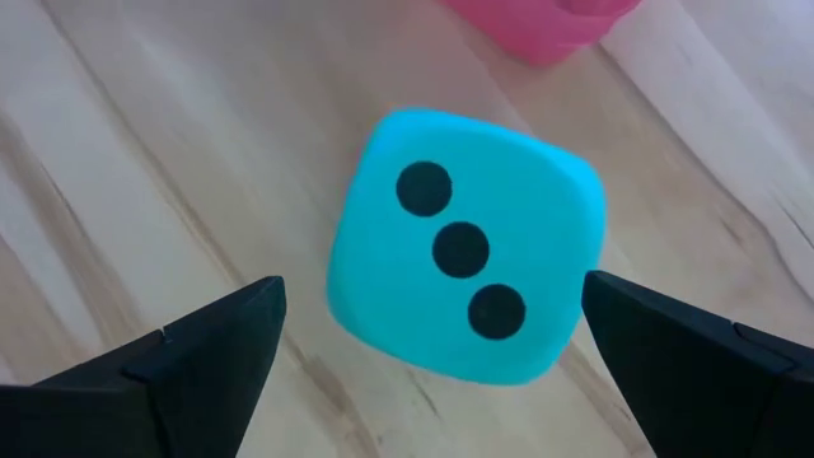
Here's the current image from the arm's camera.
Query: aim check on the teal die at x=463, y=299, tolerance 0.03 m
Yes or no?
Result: yes
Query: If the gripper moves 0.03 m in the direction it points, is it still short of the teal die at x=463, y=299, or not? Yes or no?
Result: no
